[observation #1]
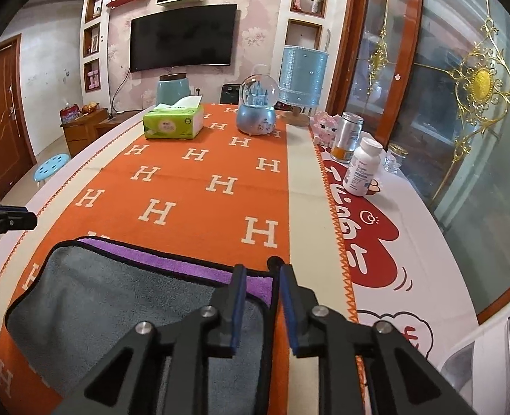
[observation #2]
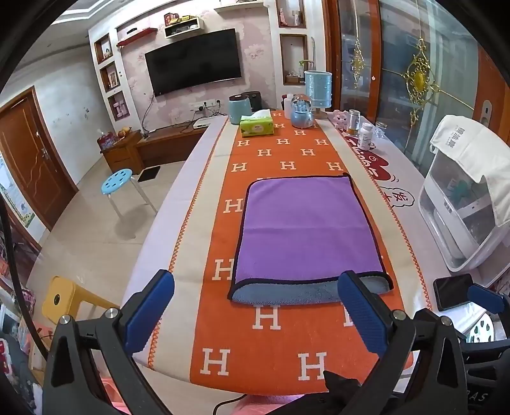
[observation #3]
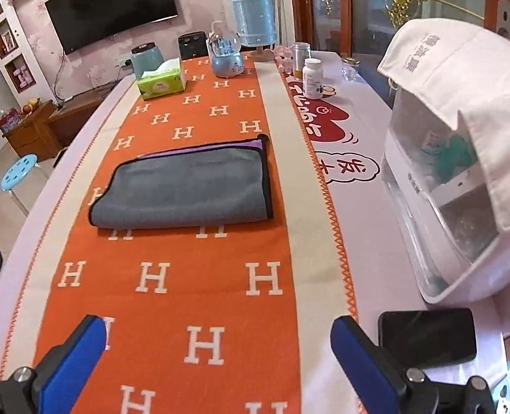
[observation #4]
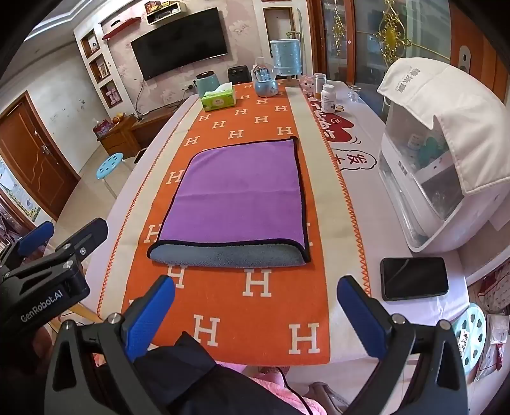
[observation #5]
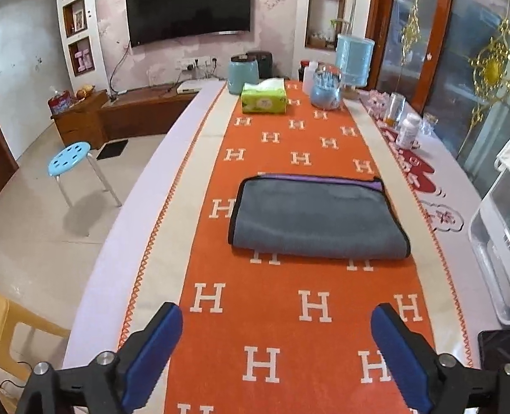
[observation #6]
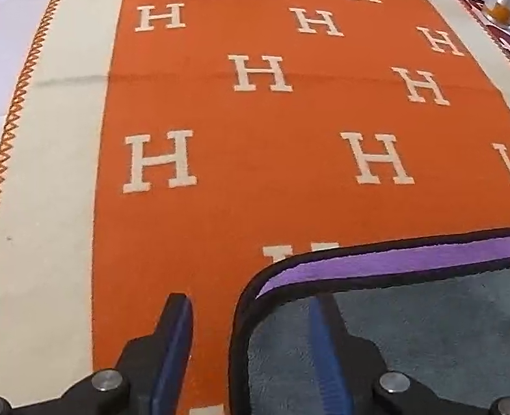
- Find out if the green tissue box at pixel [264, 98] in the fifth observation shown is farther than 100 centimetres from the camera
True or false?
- false
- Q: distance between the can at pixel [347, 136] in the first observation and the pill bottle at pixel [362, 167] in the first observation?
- 13.7 centimetres
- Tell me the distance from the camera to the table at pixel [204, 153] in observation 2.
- 69.8 centimetres
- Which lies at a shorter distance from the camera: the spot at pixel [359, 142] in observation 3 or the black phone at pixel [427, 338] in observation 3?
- the black phone at pixel [427, 338] in observation 3
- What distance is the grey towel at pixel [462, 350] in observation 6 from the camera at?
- 19.6 centimetres
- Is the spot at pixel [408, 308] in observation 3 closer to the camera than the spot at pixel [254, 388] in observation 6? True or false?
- false
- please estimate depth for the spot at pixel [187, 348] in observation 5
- 28.7 centimetres
